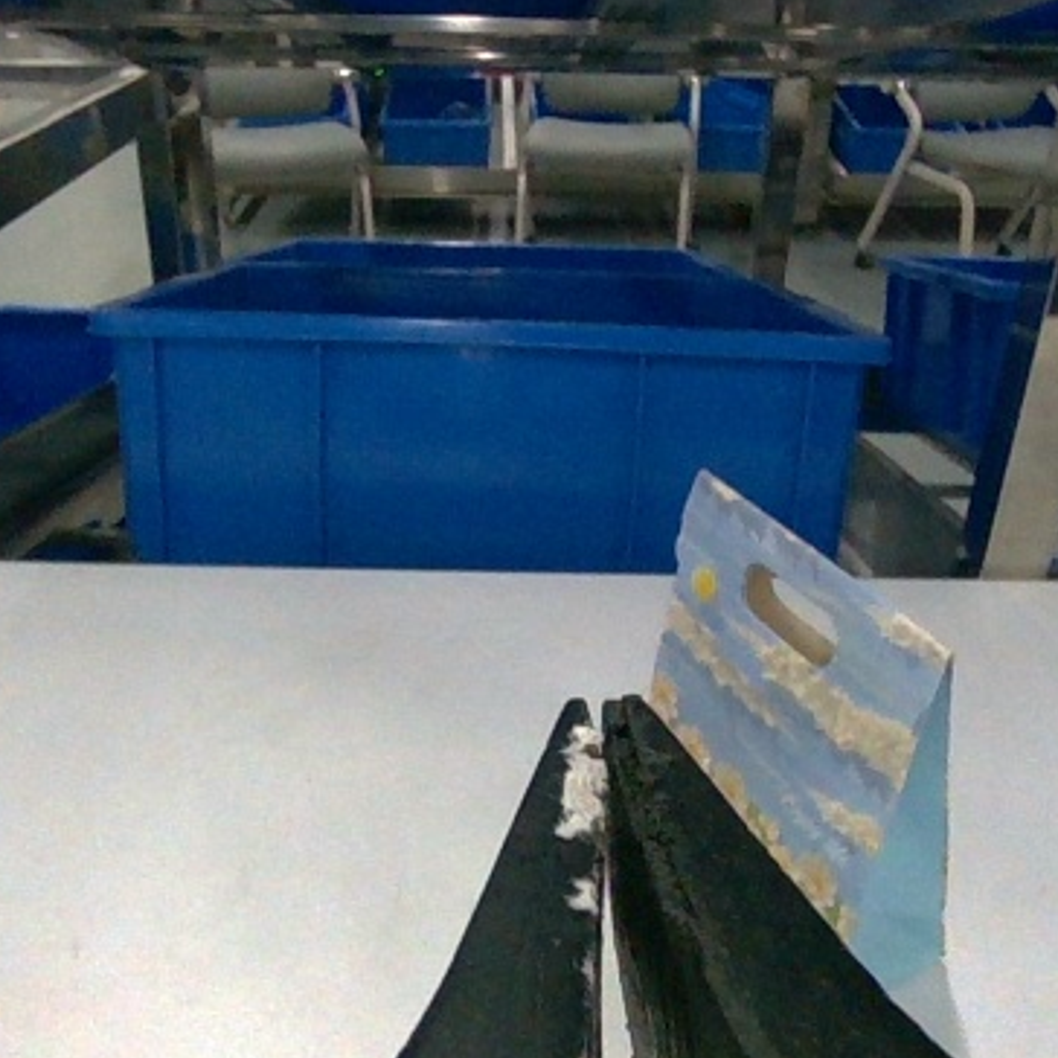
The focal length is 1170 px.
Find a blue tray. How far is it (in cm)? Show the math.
Pixel: (367, 440)
Edges: (123, 409), (855, 409)
Size in the image = 855 - 123 = 732 px
True size ≈ 44.4 cm
Depth = focal length · true size / size in the image = 1170 · 44.4 / 732 = 71.0 cm
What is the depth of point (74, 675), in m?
0.574
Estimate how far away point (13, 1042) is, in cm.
39.1
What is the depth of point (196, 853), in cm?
47.1
